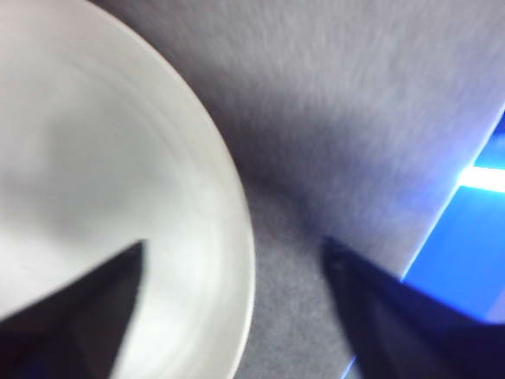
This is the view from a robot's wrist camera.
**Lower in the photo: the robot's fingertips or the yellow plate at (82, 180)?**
The robot's fingertips.

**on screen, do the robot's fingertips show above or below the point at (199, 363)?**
Above.

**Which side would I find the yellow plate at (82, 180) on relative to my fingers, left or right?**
Left.

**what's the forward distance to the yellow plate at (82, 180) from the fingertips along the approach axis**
2.6 cm.

